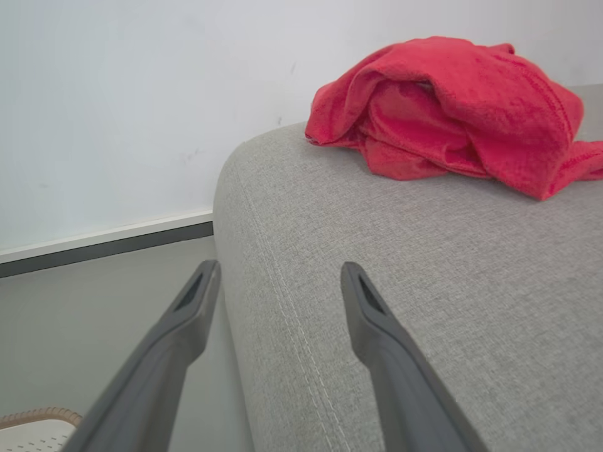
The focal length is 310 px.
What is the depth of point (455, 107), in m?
0.20
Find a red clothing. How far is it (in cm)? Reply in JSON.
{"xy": [445, 105], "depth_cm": 19.8}
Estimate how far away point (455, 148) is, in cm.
22.4
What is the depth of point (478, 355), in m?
0.15
